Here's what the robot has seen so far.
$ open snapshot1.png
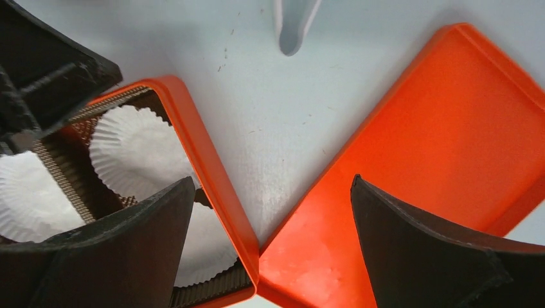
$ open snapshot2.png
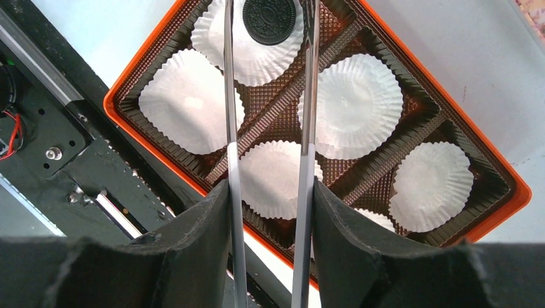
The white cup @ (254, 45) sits 160 mm from the gripper's fingertips.
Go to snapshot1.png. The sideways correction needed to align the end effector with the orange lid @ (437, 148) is 160 mm right.
